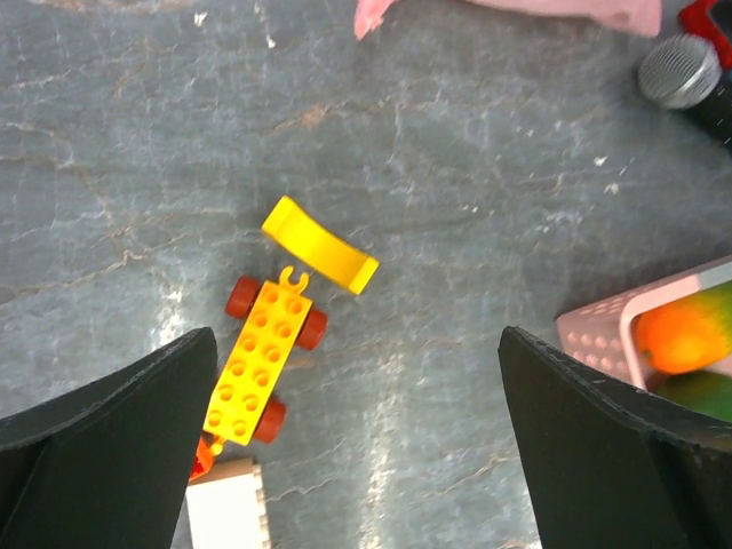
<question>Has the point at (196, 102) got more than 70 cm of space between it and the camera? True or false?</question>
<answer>False.</answer>
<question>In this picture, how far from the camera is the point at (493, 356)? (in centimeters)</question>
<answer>37 cm.</answer>
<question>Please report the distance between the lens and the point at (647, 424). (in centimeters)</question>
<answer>8 cm.</answer>
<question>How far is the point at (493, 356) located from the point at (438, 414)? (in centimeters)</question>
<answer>6 cm.</answer>
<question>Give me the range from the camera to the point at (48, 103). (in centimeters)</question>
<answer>30 cm.</answer>
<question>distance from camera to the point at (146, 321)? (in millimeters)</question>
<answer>310 mm.</answer>
